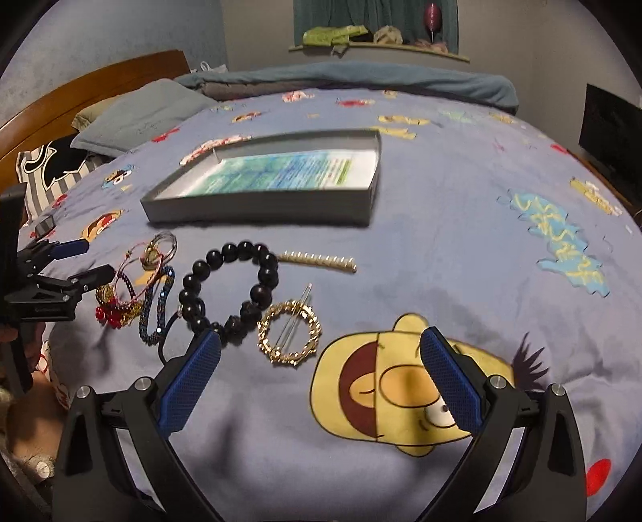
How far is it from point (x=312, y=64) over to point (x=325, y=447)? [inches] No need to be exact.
Roughly 54 inches

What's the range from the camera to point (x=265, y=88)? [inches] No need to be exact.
Roughly 38 inches

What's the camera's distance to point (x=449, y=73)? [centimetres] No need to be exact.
Roughly 77 centimetres

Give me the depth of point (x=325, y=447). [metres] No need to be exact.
Roughly 0.11 metres

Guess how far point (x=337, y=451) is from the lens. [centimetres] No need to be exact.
Roughly 11 centimetres

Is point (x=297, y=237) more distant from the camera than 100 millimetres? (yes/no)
Yes

